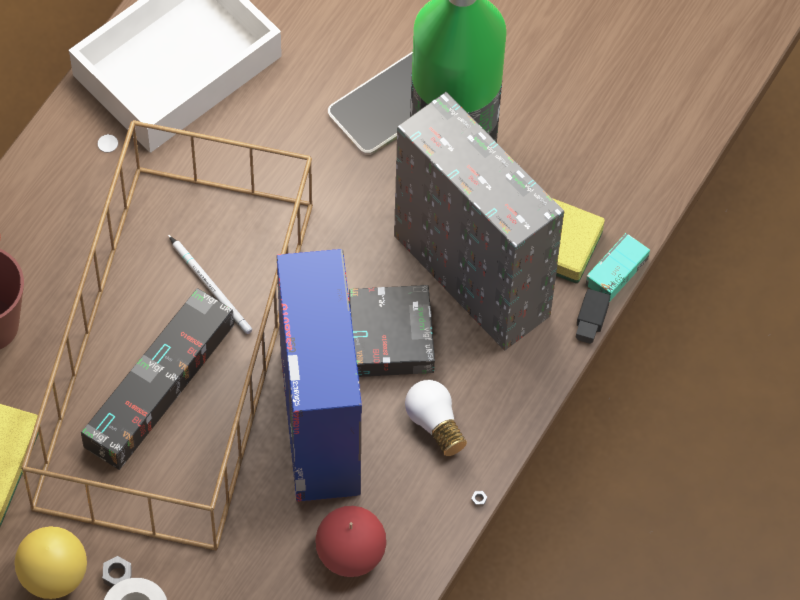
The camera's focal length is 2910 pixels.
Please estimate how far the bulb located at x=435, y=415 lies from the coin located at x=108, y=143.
around 1.5 ft
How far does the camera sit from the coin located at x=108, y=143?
around 9.7 ft
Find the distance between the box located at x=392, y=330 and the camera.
around 9.3 ft
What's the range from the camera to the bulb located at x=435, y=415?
around 9.1 ft
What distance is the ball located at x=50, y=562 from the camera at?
around 8.7 ft
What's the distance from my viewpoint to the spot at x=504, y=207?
around 8.8 ft
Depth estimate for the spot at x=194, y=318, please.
around 9.3 ft
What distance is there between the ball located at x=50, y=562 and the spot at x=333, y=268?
around 1.2 ft
